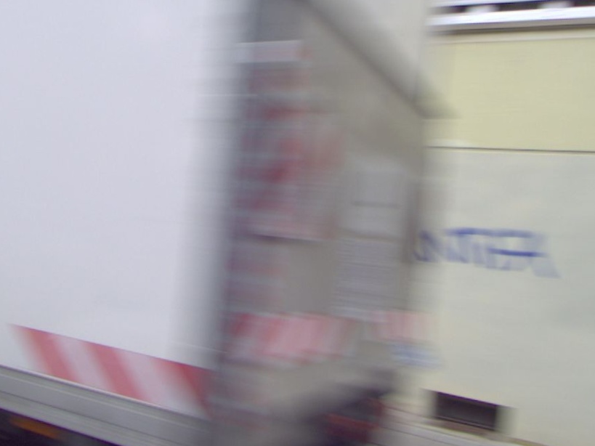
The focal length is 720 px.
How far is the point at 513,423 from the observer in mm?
6758

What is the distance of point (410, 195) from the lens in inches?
134

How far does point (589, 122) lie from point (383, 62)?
445cm

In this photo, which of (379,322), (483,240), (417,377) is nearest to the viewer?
(379,322)

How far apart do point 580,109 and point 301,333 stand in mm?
5211

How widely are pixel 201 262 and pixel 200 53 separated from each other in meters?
0.64

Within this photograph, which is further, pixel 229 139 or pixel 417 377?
pixel 417 377

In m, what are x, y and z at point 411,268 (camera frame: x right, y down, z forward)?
(0.55, 0.22, 3.65)

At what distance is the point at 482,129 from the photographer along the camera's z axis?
23.4ft

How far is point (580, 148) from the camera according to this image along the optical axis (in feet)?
22.3

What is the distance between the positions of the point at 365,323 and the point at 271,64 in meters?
1.19

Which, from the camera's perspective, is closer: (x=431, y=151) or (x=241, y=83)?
(x=241, y=83)

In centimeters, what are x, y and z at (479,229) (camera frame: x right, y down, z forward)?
(168, 6, 704)

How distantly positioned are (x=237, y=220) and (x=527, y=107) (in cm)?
544

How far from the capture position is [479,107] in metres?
7.17

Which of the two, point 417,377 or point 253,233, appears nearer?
point 253,233

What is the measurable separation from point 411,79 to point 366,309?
1.19 metres

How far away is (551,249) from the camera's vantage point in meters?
6.80

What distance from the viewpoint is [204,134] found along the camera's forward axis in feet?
7.37

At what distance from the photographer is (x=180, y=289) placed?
222 cm

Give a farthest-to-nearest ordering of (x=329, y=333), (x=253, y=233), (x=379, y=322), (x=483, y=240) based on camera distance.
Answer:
(x=483, y=240), (x=379, y=322), (x=329, y=333), (x=253, y=233)

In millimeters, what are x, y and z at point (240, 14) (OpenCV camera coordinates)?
(-176, -615, 2207)

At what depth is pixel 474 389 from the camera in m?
6.89
